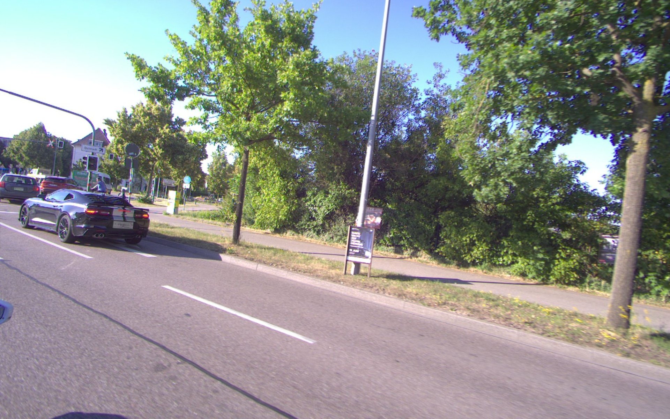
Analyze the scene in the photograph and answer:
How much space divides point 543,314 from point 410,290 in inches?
108

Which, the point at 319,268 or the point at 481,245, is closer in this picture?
the point at 319,268

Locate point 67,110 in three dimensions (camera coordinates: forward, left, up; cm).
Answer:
(1957, 1526, 591)

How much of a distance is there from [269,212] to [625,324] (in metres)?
14.0

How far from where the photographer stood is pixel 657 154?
6977 mm

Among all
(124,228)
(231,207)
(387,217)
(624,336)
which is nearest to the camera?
(624,336)

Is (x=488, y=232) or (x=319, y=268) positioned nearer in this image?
(x=319, y=268)

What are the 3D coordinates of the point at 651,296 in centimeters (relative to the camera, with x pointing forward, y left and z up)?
(974, -891, -212)

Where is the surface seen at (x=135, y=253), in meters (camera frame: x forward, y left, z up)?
(8.66, 5.05, -0.84)

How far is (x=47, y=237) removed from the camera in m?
9.24

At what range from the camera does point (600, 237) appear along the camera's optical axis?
10544 millimetres

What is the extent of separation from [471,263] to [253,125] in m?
8.66

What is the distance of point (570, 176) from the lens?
10.5 metres

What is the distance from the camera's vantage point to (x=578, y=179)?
11.0 meters

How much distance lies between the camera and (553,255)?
10797mm

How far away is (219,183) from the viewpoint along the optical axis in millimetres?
55343

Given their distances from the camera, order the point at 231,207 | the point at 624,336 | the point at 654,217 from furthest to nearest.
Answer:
the point at 231,207, the point at 654,217, the point at 624,336

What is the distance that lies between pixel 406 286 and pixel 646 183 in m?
4.95

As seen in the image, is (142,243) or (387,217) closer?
(142,243)

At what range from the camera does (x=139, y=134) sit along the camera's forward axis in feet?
100

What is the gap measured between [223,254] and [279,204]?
24.8 ft

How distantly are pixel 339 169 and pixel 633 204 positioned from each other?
10.0 m

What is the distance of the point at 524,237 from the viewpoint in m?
11.1
